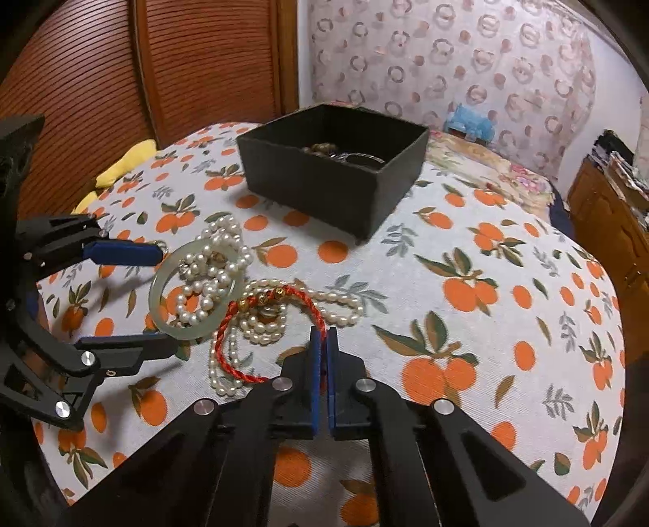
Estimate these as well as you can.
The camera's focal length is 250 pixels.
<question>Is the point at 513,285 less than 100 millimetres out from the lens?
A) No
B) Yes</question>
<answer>A) No</answer>
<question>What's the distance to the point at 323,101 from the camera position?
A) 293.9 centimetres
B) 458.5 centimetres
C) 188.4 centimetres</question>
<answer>C) 188.4 centimetres</answer>
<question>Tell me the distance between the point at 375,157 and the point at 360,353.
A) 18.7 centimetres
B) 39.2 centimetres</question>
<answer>A) 18.7 centimetres</answer>
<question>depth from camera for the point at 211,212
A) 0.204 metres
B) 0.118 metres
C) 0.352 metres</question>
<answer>A) 0.204 metres</answer>
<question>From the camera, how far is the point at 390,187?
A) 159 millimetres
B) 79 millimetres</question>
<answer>A) 159 millimetres</answer>
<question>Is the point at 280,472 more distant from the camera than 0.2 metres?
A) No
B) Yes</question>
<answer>A) No</answer>
